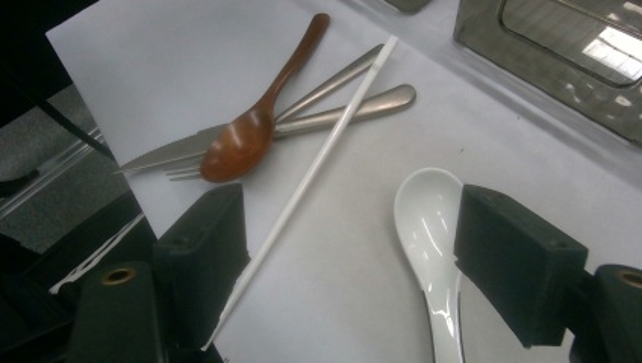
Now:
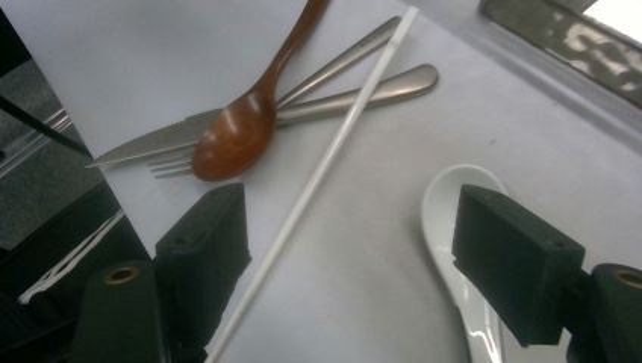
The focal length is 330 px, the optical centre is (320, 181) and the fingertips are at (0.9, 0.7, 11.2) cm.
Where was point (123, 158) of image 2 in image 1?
[144, 165]
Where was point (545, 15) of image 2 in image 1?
[509, 42]
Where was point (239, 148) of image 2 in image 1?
[241, 156]
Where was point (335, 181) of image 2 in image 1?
[322, 185]
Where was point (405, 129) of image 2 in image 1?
[385, 139]
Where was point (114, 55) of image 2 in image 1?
[140, 80]
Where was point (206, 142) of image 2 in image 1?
[213, 151]
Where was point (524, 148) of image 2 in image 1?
[490, 156]
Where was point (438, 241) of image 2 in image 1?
[408, 234]
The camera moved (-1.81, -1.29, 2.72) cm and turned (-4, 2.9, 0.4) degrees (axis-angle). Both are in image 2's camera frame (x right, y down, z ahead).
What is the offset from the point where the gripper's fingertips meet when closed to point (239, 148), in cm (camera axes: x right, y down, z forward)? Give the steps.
In image 1: (241, 156)
Lens distortion: small
Corrected for the turn = (241, 156) rotated by (4, -2.9, -0.4) degrees = (222, 133)
Shift in x = 222 - 239 = -17 px
Pixels from centre = 222 - 320 = -98 px
Depth = (focal length * move right - pixels from centre * move ahead) / shift = (330 * (-1.81) - (-98) * 2.72) / (-17) = (-597.3 - (-266.56)) / (-17) = -330.74 / (-17) = 19.5 cm
Right of the camera = (x - centre x) * depth / focal length = (239 - 320) * 19.5 / 330 = -4.8 cm
Down from the camera = (y - centre y) * depth / focal length = (148 - 181) * 19.5 / 330 = -1.9 cm
Offset = (right, down, depth) - fingertips = (-4.8, -1.9, 19.5) - (0.9, 0.7, 11.2) = (-5.7, -2.6, 8.3) cm
Between the fingers? no
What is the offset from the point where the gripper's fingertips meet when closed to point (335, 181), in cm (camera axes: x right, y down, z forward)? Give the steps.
In image 1: (322, 185)
Lens distortion: small
Corrected for the turn = (322, 185) rotated by (4, -2.9, -0.4) degrees = (305, 162)
Shift in x = 305 - 335 = -30 px
Pixels from centre = 305 - 320 = -15 px
Depth = (focal length * move right - pixels from centre * move ahead) / shift = (330 * (-1.81) - (-15) * 2.72) / (-30) = (-597.3 - (-40.8)) / (-30) = -556.5 / (-30) = 18.6 cm
Right of the camera = (x - centre x) * depth / focal length = (335 - 320) * 18.6 / 330 = 0.8 cm
Down from the camera = (y - centre y) * depth / focal length = (181 - 181) * 18.6 / 330 = 0.0 cm
Offset = (right, down, depth) - fingertips = (0.8, 0.0, 18.6) - (0.9, 0.7, 11.2) = (-0.1, -0.7, 7.4) cm
Between the fingers? no
